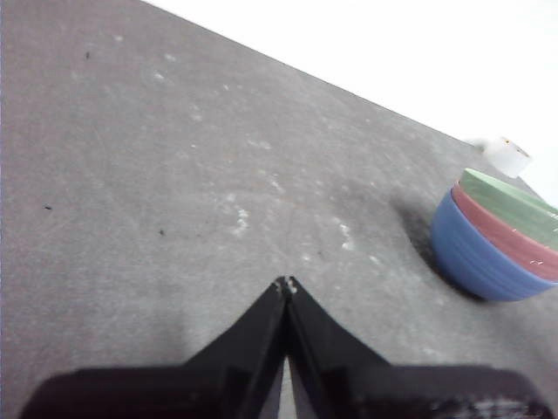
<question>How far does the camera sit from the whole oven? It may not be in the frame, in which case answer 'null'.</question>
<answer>null</answer>
<question>Report the point-to-point distance between the surface at [296, 349] and the small white roll @ [506, 156]. It may not be in the frame, in which case answer 'null'.</question>
<answer>1110 millimetres</answer>
